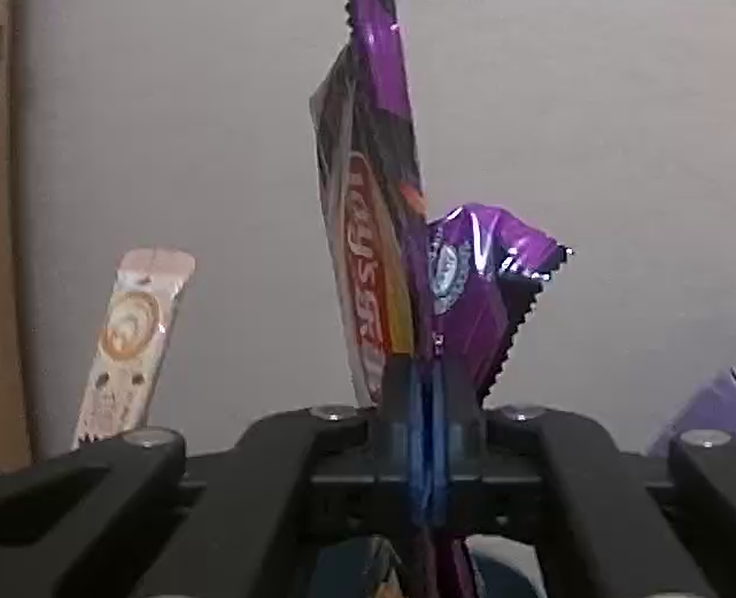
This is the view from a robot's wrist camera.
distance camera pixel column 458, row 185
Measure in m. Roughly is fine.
around 0.69 m
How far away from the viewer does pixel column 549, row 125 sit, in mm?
around 653 mm
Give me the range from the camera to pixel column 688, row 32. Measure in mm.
around 597 mm
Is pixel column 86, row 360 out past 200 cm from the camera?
no
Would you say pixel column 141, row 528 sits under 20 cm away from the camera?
yes
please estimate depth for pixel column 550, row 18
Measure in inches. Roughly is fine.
around 25 in
